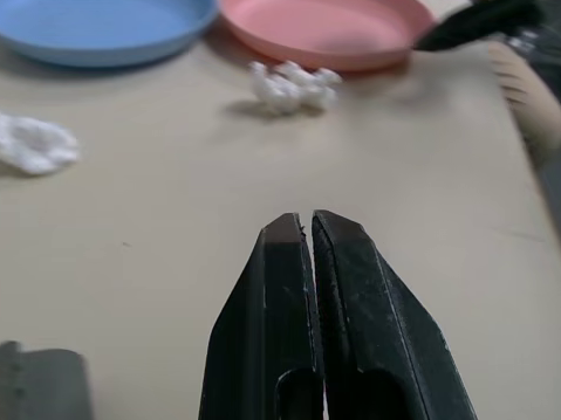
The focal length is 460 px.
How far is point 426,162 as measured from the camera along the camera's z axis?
0.293m

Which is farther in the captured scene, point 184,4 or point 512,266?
point 184,4

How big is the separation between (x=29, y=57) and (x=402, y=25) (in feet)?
1.086

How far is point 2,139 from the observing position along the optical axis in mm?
240

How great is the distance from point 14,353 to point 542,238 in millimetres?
254

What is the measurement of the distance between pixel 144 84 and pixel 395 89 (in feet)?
0.623

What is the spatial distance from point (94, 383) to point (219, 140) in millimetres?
163

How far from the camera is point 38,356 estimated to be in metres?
0.148

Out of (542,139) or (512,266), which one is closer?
(512,266)

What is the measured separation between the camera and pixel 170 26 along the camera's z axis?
1.290ft

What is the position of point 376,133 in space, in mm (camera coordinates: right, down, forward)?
(64, -51, 310)

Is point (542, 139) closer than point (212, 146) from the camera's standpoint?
No

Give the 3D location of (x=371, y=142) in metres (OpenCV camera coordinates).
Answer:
(0.059, -0.045, 0.303)

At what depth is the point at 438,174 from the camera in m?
0.285

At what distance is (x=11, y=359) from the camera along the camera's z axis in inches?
5.57

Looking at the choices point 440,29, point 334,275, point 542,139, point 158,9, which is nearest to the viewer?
point 334,275

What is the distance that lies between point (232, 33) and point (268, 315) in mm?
385

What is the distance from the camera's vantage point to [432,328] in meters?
0.068

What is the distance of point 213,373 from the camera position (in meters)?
0.063

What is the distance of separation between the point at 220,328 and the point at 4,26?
1.325 ft

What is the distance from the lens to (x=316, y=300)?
0.078m

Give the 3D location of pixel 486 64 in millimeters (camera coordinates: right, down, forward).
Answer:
(180, -128, 403)

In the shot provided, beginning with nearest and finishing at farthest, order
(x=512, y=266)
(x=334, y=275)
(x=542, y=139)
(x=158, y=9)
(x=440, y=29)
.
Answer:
(x=334, y=275), (x=512, y=266), (x=440, y=29), (x=158, y=9), (x=542, y=139)
